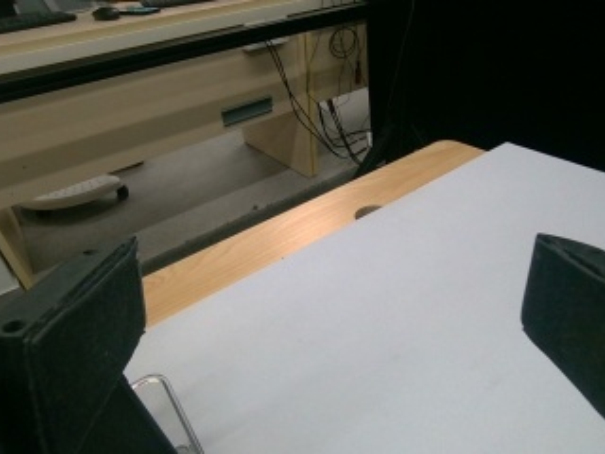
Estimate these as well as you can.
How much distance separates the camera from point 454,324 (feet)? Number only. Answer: 1.1
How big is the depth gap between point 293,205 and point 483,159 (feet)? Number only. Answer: 3.8
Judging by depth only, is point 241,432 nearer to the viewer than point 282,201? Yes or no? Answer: yes
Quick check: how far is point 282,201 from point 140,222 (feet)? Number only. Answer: 2.0
